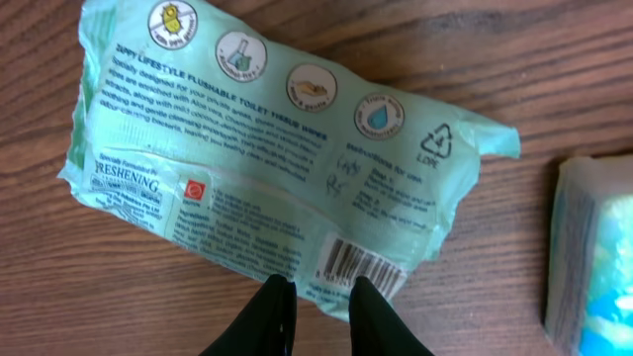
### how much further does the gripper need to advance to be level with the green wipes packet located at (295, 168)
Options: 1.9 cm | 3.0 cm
1.9 cm

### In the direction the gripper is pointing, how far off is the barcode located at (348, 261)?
1.3 cm

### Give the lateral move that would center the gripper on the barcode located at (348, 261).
right by 1.1 cm

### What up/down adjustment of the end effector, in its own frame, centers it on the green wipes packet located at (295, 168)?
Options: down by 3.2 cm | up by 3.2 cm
up by 3.2 cm

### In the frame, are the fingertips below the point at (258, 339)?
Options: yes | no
no

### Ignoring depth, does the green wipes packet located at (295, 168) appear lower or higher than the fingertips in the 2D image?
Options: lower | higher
higher

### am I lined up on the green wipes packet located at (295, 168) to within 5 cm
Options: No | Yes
Yes

